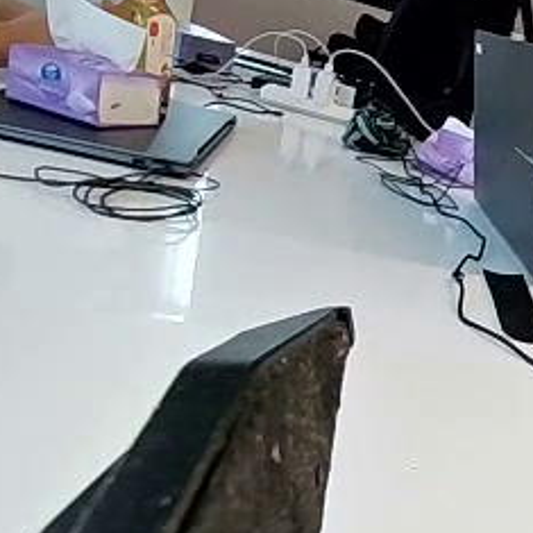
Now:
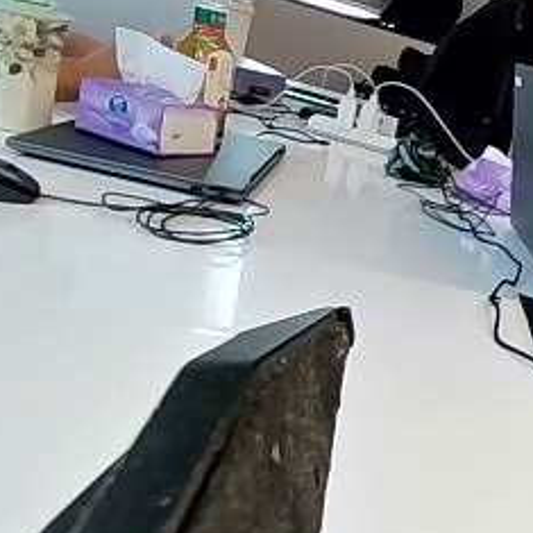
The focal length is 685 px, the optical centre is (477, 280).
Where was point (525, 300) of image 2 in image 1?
[489, 275]
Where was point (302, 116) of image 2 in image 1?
[254, 86]
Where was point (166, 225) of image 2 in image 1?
[107, 201]
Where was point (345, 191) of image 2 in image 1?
[302, 164]
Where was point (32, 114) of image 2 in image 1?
out of view
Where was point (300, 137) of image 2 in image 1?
[252, 107]
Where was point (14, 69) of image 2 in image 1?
out of view
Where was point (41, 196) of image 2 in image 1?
out of view
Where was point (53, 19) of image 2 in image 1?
out of view
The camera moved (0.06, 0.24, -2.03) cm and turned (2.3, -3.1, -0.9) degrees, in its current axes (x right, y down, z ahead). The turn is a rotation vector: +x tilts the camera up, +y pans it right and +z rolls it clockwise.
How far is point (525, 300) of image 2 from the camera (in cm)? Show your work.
Same point in image 1: (489, 275)
Lens distortion: small
Corrected for the turn = (489, 275) rotated by (-2.3, 3.1, 0.9) degrees = (526, 303)
Disparity in y = 303 - 300 = 3 px, too small to triangulate
Depth by eye ≈ 72.9 cm
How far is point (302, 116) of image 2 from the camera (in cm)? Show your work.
Same point in image 1: (254, 86)
Lens distortion: small
Corrected for the turn = (254, 86) rotated by (-2.3, 3.1, 0.9) degrees = (299, 115)
Disparity in x = 299 - 302 = -3 px, too small to triangulate
Depth by eye ≈ 131.6 cm
